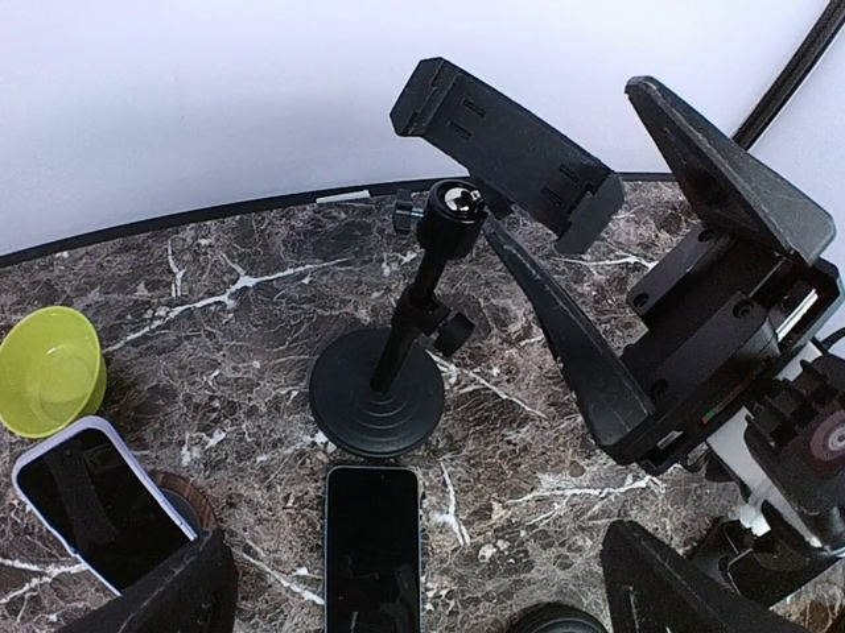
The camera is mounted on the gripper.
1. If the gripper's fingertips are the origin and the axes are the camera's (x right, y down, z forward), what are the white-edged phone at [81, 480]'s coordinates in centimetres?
(-18.9, 3.8, 10.4)
